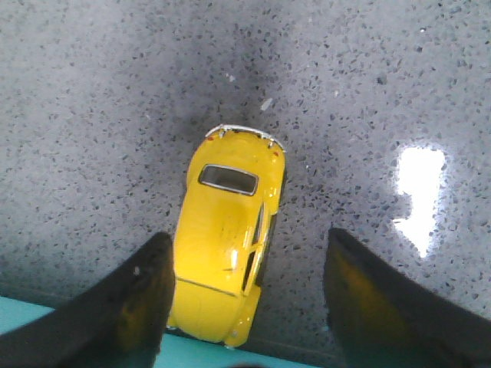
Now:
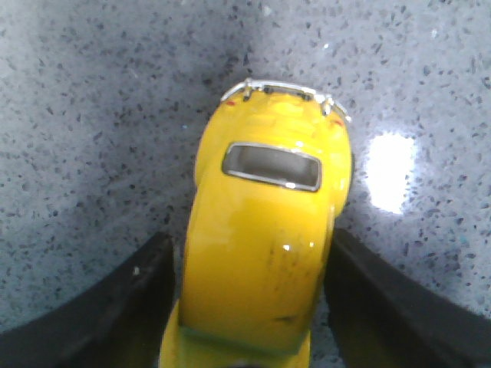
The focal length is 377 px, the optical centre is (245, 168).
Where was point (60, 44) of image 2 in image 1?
[103, 98]
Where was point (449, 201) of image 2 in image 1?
[349, 203]
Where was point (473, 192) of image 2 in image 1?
[365, 197]
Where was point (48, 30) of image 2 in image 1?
[96, 89]
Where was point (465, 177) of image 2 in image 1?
[359, 187]
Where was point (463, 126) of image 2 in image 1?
[357, 153]
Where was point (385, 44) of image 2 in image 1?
[305, 100]
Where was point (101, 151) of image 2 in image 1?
[127, 167]
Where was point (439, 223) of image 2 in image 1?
[343, 218]
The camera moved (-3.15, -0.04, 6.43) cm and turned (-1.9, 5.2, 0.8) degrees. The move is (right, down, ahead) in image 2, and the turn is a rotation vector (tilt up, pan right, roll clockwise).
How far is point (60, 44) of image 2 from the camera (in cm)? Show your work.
Same point in image 1: (103, 98)
Lens distortion: small
Without the rotation = (103, 98) rotated by (1.9, -5.2, -0.8) degrees = (60, 84)
Disparity in y = 84 - 44 = 40 px
Pixels from centre = 84 - 168 = -84 px
Depth = (focal length * move down - pixels from centre * move ahead) / disparity = (377 * (-0.04) - (-84) * 6.43) / 40 = (-15.08 - (-540.12)) / 40 = 525.04 / 40 = 13.1 cm
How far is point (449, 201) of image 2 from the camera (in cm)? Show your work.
Same point in image 1: (349, 203)
Lens distortion: small
Without the rotation = (349, 203) rotated by (1.9, -5.2, -0.8) degrees = (313, 189)
Disparity in x = 313 - 449 = -136 px
Pixels from centre = 313 - 245 = 68 px
Depth = (focal length * move right - pixels from centre * move ahead) / disparity = (377 * (-3.15) - 68 * 6.43) / (-136) = (-1187.55 - 437.24) / (-136) = -1624.79 / (-136) = 11.9 cm
